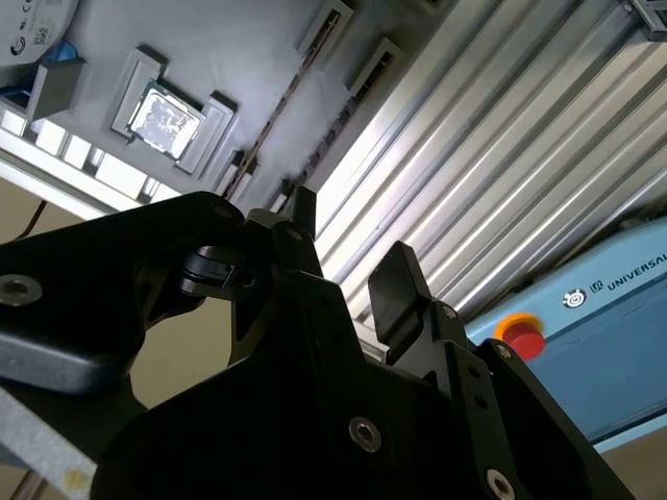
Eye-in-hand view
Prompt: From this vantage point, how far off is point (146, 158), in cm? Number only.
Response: 27.2

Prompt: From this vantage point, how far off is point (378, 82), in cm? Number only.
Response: 23.3

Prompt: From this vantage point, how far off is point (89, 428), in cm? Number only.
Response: 6.0

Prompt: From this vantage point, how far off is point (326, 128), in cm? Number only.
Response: 26.8

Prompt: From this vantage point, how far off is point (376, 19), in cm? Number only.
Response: 23.7

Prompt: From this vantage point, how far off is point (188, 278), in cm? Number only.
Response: 9.9

